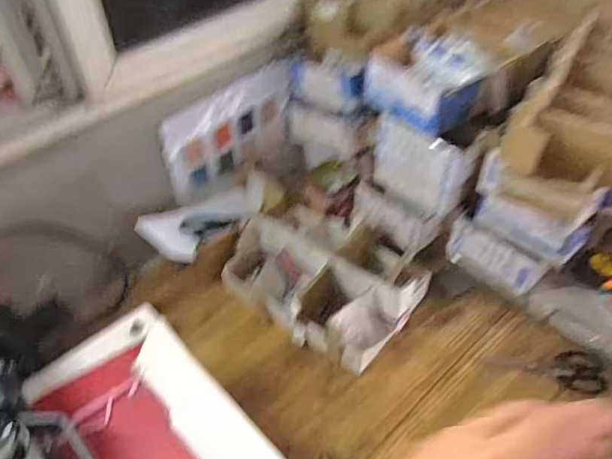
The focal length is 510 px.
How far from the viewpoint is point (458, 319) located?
2.887 feet

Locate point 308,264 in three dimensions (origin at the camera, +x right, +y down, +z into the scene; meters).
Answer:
(0.005, 0.062, 0.878)

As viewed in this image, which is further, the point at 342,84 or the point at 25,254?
the point at 342,84

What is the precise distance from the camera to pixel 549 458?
0.208 m

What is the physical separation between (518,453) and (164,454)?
43.7cm

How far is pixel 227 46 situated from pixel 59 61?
28.4 cm

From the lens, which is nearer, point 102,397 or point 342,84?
point 102,397

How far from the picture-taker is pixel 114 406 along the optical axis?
579mm

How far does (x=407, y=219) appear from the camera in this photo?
2.962ft

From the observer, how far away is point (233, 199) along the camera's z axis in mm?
1080

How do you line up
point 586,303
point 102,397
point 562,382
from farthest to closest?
point 586,303 → point 562,382 → point 102,397

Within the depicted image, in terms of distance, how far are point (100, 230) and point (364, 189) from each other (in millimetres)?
493

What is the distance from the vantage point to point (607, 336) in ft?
2.700

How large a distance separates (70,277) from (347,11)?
0.678 metres

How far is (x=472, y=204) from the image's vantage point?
884 mm

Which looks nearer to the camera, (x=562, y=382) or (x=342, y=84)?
(x=562, y=382)

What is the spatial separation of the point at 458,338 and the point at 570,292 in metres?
0.219

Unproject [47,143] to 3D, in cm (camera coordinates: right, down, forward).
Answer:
(-40.7, -13.4, 81.1)

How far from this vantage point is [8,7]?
72.2 cm

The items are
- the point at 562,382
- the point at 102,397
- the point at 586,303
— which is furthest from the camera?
the point at 586,303

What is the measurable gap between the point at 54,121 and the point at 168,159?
7.61 inches

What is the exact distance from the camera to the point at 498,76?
0.784m

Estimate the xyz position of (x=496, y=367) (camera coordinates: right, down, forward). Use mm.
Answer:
(302, 219, 804)
